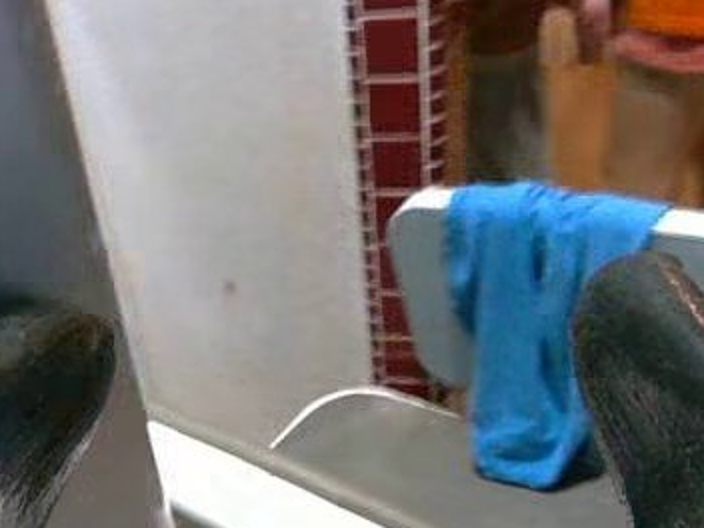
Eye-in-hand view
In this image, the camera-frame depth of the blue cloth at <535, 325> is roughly 60.1 centimeters.
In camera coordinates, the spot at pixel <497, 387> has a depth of 62.1 centimeters.
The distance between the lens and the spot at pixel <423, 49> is 66.5 centimeters.
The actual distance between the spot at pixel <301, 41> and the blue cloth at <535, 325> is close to 30.1 centimeters.
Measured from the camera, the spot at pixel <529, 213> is 58.8 centimeters away.
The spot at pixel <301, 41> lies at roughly 68.3 centimeters from the camera.
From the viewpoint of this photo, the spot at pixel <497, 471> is 64.4 centimeters away.
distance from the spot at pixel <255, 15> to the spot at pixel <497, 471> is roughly 42.2 centimeters
